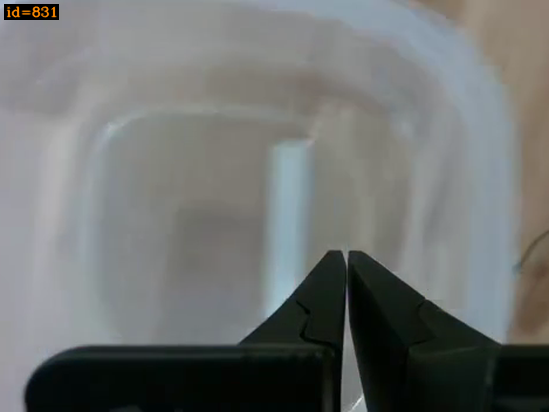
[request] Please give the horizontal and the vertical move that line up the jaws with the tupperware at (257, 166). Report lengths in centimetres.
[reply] 3.4 cm to the left, then 1.9 cm up
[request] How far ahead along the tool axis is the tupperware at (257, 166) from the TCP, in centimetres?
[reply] approx. 4.5 cm
